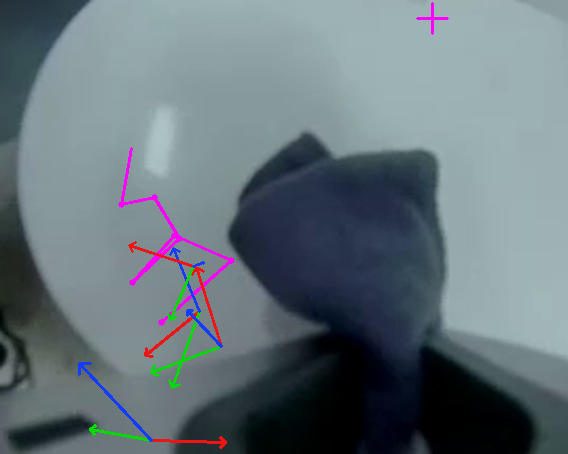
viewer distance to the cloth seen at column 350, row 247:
4.1 in
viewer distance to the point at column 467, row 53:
8.5 in
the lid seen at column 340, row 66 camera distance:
7.4 in
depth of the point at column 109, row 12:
6.8 in
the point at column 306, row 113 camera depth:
6.9 in
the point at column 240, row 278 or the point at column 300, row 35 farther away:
the point at column 300, row 35
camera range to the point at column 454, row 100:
7.8 in
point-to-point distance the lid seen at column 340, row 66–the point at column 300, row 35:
1.4 in
